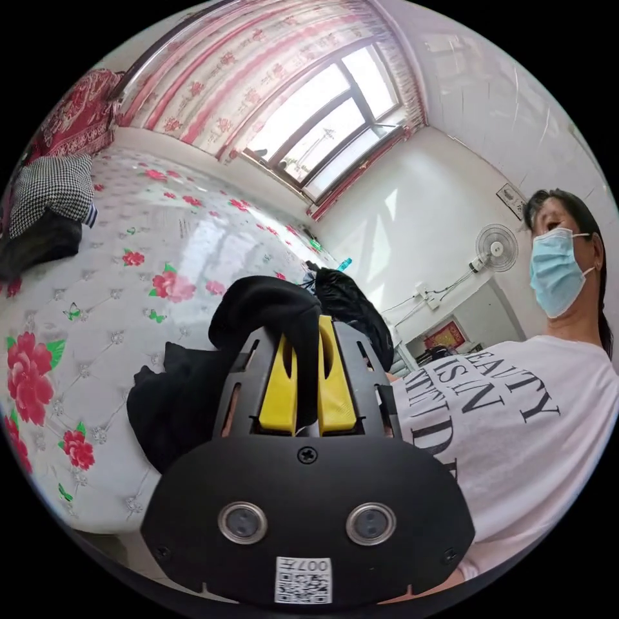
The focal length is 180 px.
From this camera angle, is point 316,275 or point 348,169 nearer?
point 316,275

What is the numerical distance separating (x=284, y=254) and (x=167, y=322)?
44.67 inches

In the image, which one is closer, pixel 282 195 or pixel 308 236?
pixel 282 195

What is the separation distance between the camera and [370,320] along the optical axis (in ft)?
3.714

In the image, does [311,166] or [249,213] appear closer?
[249,213]

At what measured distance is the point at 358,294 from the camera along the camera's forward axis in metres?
1.177

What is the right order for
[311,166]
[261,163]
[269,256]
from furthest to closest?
[311,166] > [261,163] > [269,256]

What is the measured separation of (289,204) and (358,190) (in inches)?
41.67

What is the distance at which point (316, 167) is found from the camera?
7.013 ft

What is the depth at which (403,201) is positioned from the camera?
198.7 cm

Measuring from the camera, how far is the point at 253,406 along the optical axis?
0.065 metres

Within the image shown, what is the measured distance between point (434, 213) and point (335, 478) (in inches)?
106.66

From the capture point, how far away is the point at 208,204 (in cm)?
105.2

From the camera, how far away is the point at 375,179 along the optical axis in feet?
6.928

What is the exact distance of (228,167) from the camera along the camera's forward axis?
135.1cm

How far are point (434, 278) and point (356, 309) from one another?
1527mm

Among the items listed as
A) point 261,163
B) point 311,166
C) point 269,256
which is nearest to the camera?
point 269,256

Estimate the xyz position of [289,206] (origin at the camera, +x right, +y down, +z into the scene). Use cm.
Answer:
(-32.5, -150.3, 222.6)

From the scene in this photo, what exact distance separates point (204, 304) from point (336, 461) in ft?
2.135

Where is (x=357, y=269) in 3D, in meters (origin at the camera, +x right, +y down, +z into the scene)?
(0.630, -0.660, 2.465)

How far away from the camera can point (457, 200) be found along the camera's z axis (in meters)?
1.581

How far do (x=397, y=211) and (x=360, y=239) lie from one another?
660 millimetres

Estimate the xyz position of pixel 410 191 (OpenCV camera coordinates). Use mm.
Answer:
(1321, -1678, 1906)
